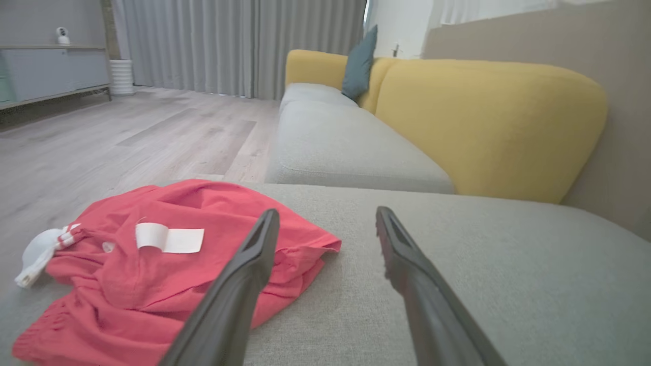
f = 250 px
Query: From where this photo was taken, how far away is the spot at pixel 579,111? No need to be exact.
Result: Maybe 59cm.
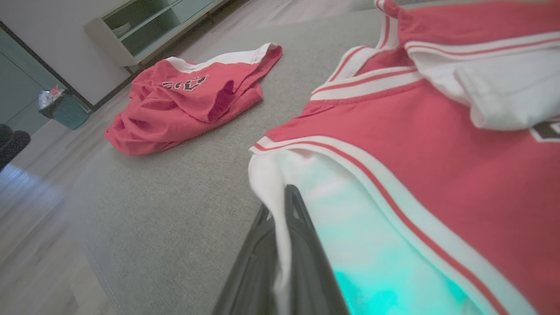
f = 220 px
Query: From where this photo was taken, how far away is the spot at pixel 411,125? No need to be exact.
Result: Maybe 13cm.
